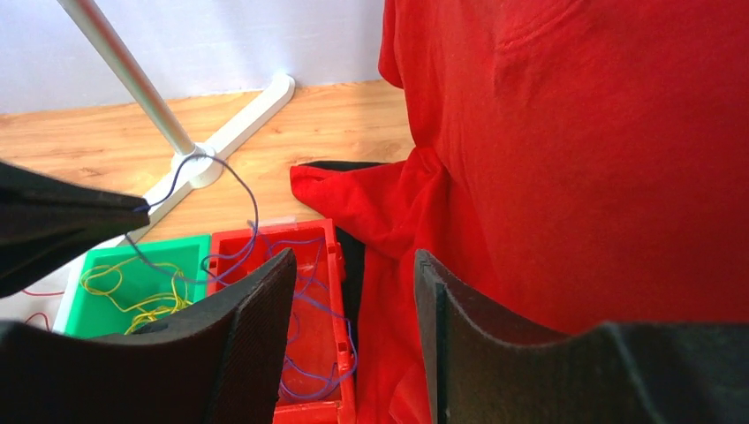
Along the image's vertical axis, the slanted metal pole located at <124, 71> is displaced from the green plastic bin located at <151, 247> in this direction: up.
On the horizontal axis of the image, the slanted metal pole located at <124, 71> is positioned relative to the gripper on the left.
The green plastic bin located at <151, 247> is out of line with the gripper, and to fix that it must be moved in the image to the right.
